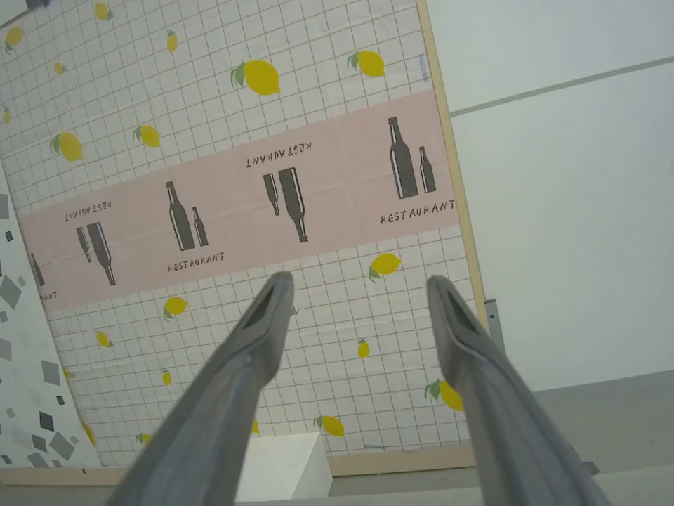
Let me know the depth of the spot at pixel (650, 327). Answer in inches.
I'd estimate 33.4 inches.
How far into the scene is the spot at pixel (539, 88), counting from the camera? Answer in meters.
Looks like 0.827 meters.
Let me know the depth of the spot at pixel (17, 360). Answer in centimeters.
Maybe 111.5 centimeters.
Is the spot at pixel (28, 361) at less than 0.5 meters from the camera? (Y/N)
N
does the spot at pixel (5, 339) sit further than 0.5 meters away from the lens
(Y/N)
Y
